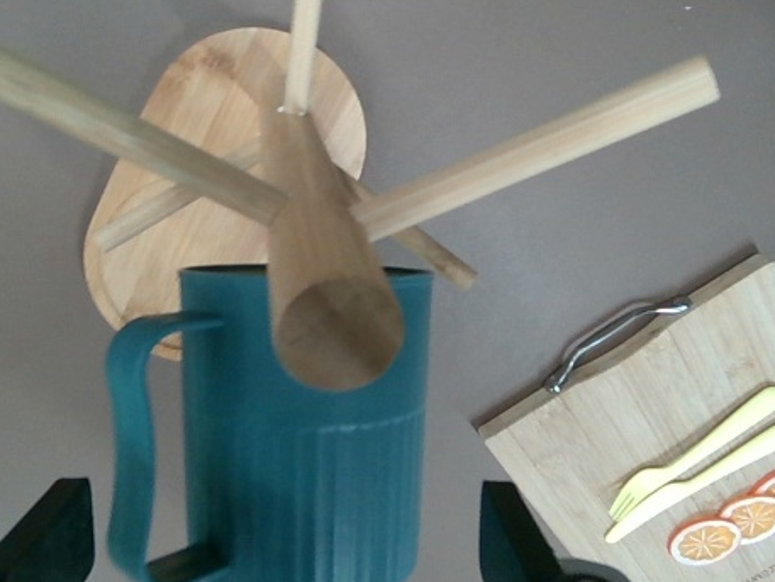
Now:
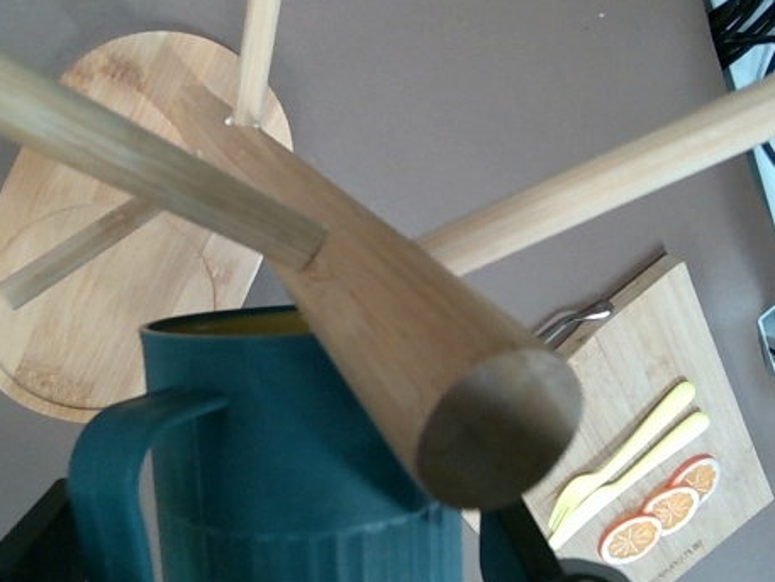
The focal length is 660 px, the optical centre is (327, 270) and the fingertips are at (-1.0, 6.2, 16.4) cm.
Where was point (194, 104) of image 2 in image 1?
[270, 92]
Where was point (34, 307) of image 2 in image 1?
[136, 258]
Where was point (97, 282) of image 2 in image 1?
[192, 241]
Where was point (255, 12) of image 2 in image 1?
[298, 21]
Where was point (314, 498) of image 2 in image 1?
[281, 399]
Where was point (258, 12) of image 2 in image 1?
[301, 21]
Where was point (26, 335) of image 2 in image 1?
[133, 281]
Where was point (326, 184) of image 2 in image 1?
[320, 163]
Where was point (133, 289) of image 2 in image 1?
[221, 249]
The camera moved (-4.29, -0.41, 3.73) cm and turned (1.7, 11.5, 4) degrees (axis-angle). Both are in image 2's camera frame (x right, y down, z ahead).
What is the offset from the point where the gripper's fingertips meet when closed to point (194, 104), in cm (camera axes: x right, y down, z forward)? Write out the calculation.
Match in image 1: (270, 92)
Lens distortion: small
With the camera's turn undone = (270, 92) rotated by (-1.7, -11.5, -4) degrees = (121, 115)
Shift in x = 121 − 194 = -73 px
Pixels from centre = 121 − 327 = -206 px
Depth = (focal length × move right − pixels from centre × move ahead) / shift = (660 × (-4.29) − (-206) × 3.73) / (-73) = (-2831.4 − (-768.38)) / (-73) = -2063.02 / (-73) = 28.3 cm
Right of the camera = (x − centre x) × depth / focal length = (194 − 327) × 28.3 / 660 = -5.7 cm
Down from the camera = (y − centre y) × depth / focal length = (104 − 270) × 28.3 / 660 = -7.1 cm
From the fingertips = (right, down, depth) − fingertips = (-5.7, -7.1, 28.3) − (-1.0, 6.2, 16.4) = (-4.7, -13.3, 11.9) cm
Between the fingers? no
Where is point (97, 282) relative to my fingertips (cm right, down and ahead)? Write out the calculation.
Match in image 1: (192, 241)
Lens distortion: small
With the camera's turn undone = (192, 241) rotated by (-1.7, -11.5, -4) degrees = (45, 274)
Shift in x = 45 − 97 = -52 px
Pixels from centre = 45 − 327 = -282 px
Depth = (focal length × move right − pixels from centre × move ahead) / shift = (660 × (-4.29) − (-282) × 3.73) / (-52) = (-2831.4 − (-1051.86)) / (-52) = -1779.54 / (-52) = 34.2 cm
Right of the camera = (x − centre x) × depth / focal length = (97 − 327) × 34.2 / 660 = -11.9 cm
Down from the camera = (y − centre y) × depth / focal length = (282 − 270) × 34.2 / 660 = 0.6 cm
From the fingertips = (right, down, depth) − fingertips = (-11.9, 0.6, 34.2) − (-1.0, 6.2, 16.4) = (-10.9, -5.6, 17.8) cm
Between the fingers? no
